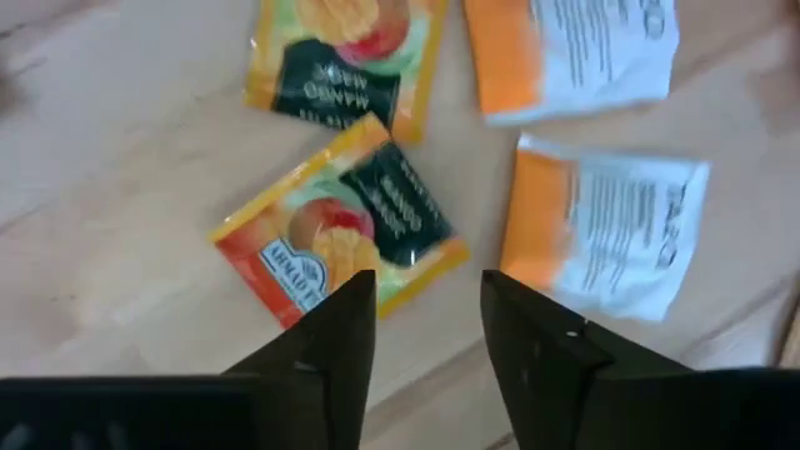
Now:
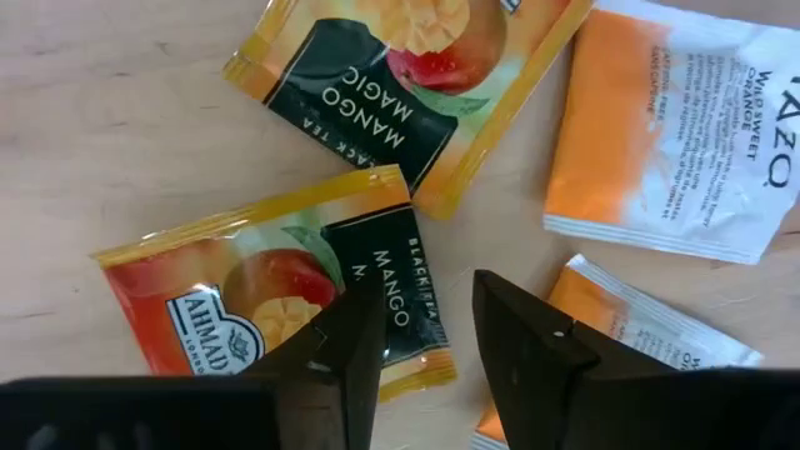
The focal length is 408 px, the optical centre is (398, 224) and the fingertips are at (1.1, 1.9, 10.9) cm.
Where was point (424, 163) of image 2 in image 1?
[388, 110]
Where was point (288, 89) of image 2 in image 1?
[283, 95]
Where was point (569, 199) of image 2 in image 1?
[498, 100]
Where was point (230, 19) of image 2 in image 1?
[232, 67]
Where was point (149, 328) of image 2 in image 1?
[252, 274]
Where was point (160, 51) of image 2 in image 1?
[198, 103]
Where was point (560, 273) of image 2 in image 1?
[516, 155]
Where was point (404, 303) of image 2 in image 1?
[414, 214]
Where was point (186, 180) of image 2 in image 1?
[243, 174]
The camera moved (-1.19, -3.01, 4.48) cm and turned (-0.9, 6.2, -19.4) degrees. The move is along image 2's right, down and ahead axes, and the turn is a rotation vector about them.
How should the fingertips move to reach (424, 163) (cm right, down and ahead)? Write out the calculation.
Match in image 1: (388, 110)
Lens distortion: small
Corrected for the turn = (388, 110) rotated by (0.9, -6.2, 19.4) degrees = (384, 99)
Parallax in y = 99 - 163 = -64 px
Pixels from centre = 99 - 224 = -125 px
Depth = (focal length × move down - pixels from centre × move ahead) / parallax = (408 × (-3.01) - (-125) × 4.48) / (-64) = (-1228.08 - (-560)) / (-64) = -668.08 / (-64) = 10.4 cm
Right of the camera = (x - centre x) × depth / focal length = (424 - 398) × 10.4 / 408 = 0.7 cm
Down from the camera = (y - centre y) × depth / focal length = (163 - 224) × 10.4 / 408 = -1.6 cm
From the fingertips = (right, down, depth) - fingertips = (0.7, -1.6, 10.4) - (1.1, 1.9, 10.9) = (-0.4, -3.5, -0.5) cm
Is that point where the fingertips would close? no
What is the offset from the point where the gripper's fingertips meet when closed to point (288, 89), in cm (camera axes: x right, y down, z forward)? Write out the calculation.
Match in image 1: (283, 95)
Lens distortion: small
Corrected for the turn = (283, 95) rotated by (0.9, -6.2, 19.4) degrees = (287, 44)
Parallax in y = 44 - 89 = -45 px
Pixels from centre = 44 - 224 = -180 px
Depth = (focal length × move down - pixels from centre × move ahead) / parallax = (408 × (-3.01) - (-180) × 4.48) / (-45) = (-1228.08 - (-806.4)) / (-45) = -421.68 / (-45) = 9.4 cm
Right of the camera = (x - centre x) × depth / focal length = (288 - 398) × 9.4 / 408 = -2.5 cm
Down from the camera = (y - centre y) × depth / focal length = (89 - 224) × 9.4 / 408 = -3.1 cm
From the fingertips = (right, down, depth) - fingertips = (-2.5, -3.1, 9.4) - (1.1, 1.9, 10.9) = (-3.6, -5.0, -1.5) cm
Is that point where the fingertips would close? no
